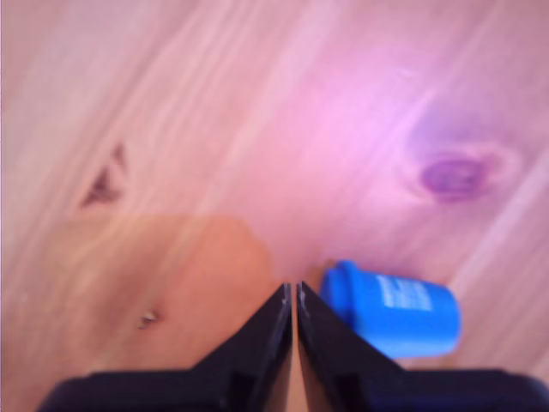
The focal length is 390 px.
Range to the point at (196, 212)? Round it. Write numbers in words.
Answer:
Fifteen centimetres
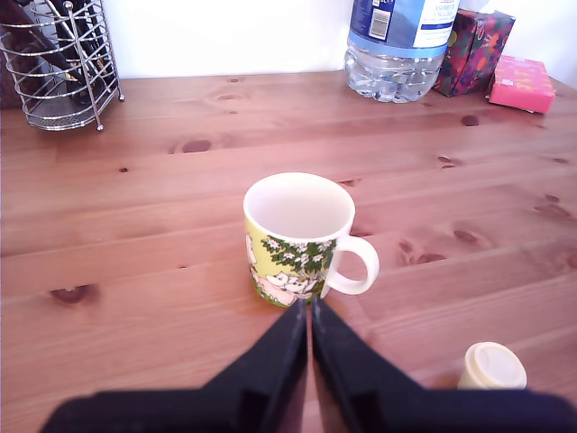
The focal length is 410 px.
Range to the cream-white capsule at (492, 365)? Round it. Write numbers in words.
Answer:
Twenty-five centimetres
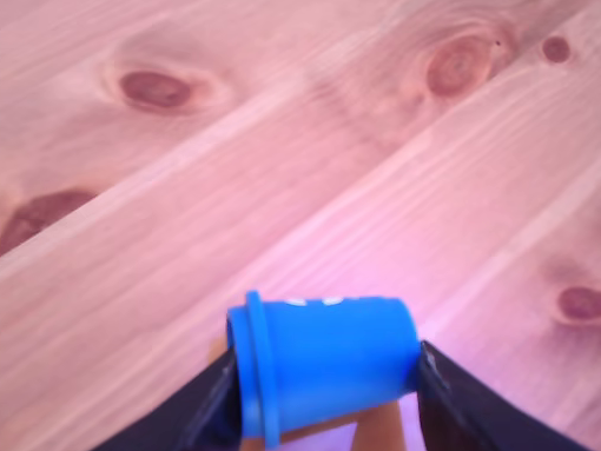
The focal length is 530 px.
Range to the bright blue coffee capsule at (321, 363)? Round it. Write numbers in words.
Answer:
Eleven centimetres
